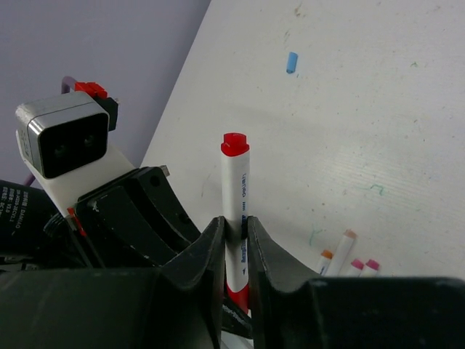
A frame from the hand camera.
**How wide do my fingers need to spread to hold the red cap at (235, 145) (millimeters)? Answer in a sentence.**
The real width of the red cap at (235, 145) is roughly 11 millimeters.

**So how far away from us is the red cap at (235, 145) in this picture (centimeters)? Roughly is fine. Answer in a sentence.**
The camera is separated from the red cap at (235, 145) by 12 centimeters.

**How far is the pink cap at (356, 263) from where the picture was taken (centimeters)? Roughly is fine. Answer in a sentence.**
The distance between the lens and the pink cap at (356, 263) is 30 centimeters.

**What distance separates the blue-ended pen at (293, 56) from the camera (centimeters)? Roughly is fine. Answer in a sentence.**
The distance from the camera to the blue-ended pen at (293, 56) is 44 centimeters.

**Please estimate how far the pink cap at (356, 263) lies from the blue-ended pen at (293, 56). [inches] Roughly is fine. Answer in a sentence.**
The real-world distance between the pink cap at (356, 263) and the blue-ended pen at (293, 56) is approximately 12 inches.

